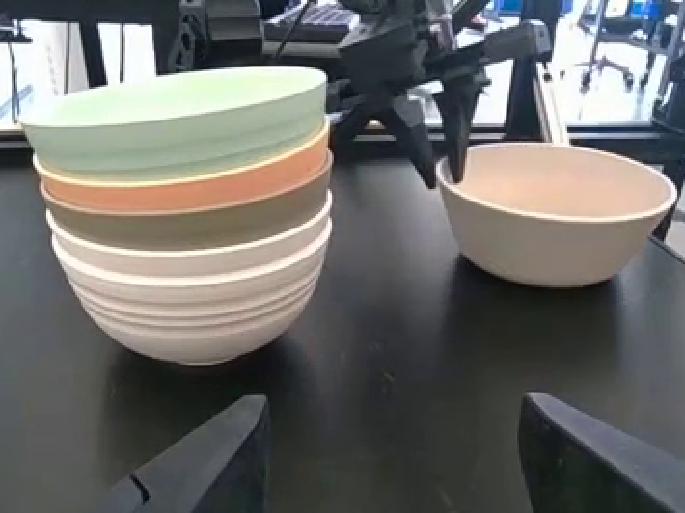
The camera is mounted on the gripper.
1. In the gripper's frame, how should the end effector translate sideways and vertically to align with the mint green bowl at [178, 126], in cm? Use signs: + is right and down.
-7.9, -4.2
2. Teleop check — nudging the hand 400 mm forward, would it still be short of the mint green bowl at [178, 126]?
No.
